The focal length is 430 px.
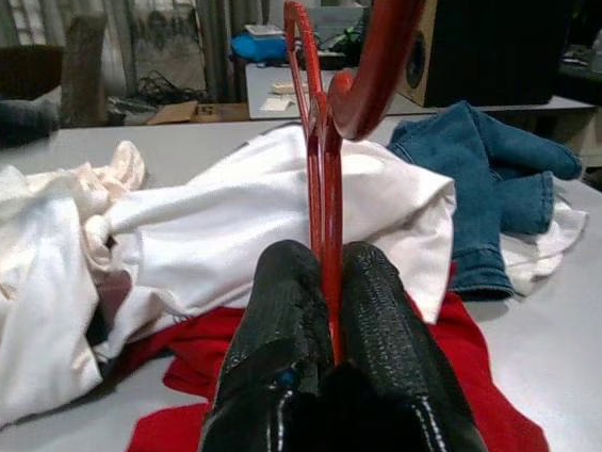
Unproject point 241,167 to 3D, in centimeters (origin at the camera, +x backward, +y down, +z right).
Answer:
(-26.3, -3.5, -3.7)

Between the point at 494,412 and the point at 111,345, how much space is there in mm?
199

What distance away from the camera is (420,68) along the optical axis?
93.8cm

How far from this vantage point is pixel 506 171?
0.472m

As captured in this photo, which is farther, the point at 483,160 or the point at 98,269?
the point at 483,160

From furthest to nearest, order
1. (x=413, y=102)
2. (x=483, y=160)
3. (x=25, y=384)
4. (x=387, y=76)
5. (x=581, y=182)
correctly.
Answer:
(x=413, y=102), (x=581, y=182), (x=483, y=160), (x=25, y=384), (x=387, y=76)

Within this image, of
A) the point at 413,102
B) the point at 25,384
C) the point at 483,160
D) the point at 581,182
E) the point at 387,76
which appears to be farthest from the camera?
the point at 413,102

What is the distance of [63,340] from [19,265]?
0.062 metres

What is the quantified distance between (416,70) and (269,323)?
0.995 metres

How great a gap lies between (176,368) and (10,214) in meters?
0.156

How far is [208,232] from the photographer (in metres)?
0.246

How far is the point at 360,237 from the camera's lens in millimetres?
261

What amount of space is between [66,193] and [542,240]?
1.235 ft

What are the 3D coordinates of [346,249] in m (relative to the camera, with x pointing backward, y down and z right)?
(-0.089, 0.005, 0.009)

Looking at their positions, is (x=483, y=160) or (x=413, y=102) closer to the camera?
(x=483, y=160)

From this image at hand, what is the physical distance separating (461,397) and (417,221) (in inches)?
9.05

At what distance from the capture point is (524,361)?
274 mm

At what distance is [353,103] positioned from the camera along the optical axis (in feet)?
0.203

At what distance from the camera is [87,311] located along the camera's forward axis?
23.0 centimetres

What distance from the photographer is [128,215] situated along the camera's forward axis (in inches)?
9.86

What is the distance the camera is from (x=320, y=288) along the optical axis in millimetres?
78

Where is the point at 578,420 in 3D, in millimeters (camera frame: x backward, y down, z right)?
(-236, 105, 149)
